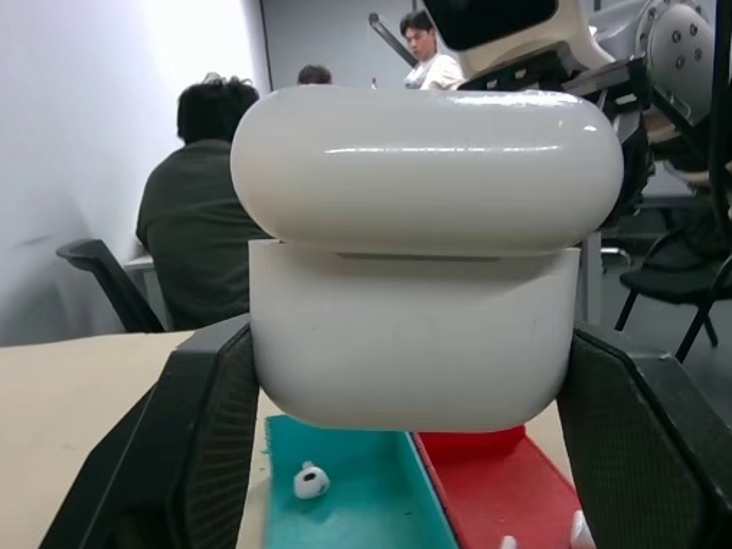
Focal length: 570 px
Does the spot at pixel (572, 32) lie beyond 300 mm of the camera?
nope
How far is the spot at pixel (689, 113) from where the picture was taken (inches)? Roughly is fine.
10 in
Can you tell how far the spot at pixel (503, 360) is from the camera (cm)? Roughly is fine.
8 cm
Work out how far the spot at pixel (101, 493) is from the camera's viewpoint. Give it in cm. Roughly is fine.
6 cm
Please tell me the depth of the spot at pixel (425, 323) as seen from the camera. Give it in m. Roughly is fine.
0.09 m
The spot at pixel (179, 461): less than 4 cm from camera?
nope
